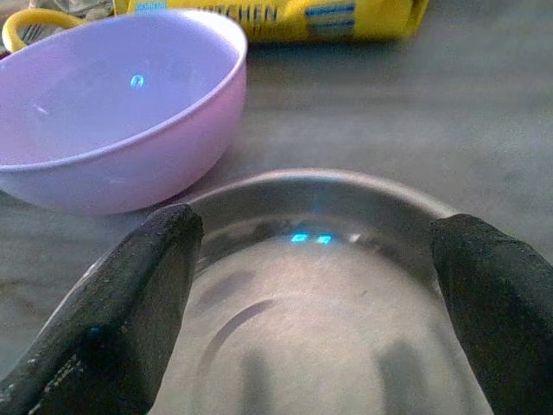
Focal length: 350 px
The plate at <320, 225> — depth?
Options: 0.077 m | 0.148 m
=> 0.148 m
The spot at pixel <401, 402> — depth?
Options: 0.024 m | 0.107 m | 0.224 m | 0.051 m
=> 0.107 m
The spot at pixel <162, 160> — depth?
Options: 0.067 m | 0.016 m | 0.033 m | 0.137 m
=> 0.137 m
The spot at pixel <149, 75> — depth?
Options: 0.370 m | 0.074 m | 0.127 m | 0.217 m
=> 0.217 m
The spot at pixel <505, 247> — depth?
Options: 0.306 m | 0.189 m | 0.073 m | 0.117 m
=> 0.073 m
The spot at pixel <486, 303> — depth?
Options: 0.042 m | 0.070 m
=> 0.070 m
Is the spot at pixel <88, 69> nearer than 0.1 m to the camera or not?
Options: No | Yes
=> No
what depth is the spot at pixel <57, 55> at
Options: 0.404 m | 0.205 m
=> 0.205 m
